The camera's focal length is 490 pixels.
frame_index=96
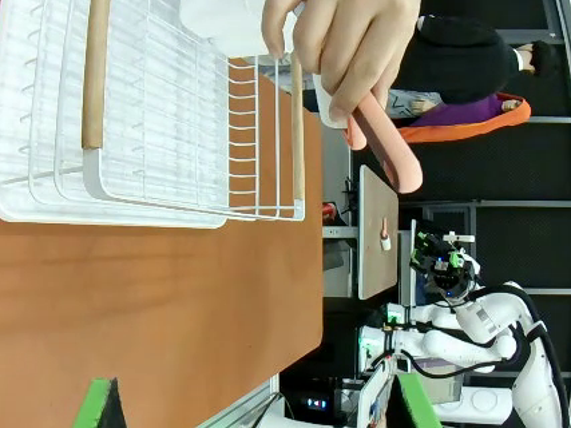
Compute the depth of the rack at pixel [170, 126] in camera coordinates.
61.5 cm.
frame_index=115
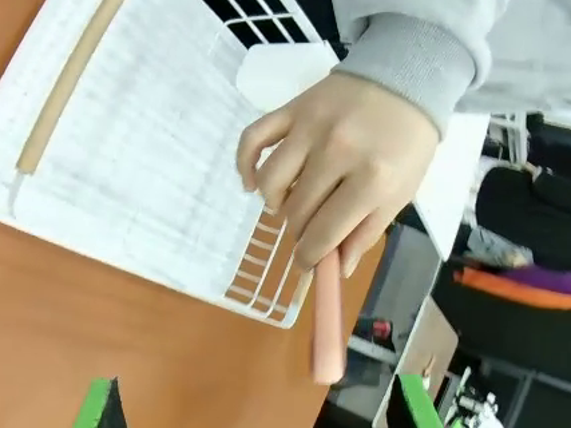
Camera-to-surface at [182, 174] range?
58.9 cm.
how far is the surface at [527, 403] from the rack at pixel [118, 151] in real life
450.4 cm.
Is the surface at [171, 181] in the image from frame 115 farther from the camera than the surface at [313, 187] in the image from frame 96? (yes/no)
No.
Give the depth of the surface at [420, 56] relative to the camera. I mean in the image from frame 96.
234.0 cm.
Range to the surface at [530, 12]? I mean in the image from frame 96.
455.2 cm.
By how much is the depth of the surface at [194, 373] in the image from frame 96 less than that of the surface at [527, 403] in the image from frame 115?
321.0 cm.
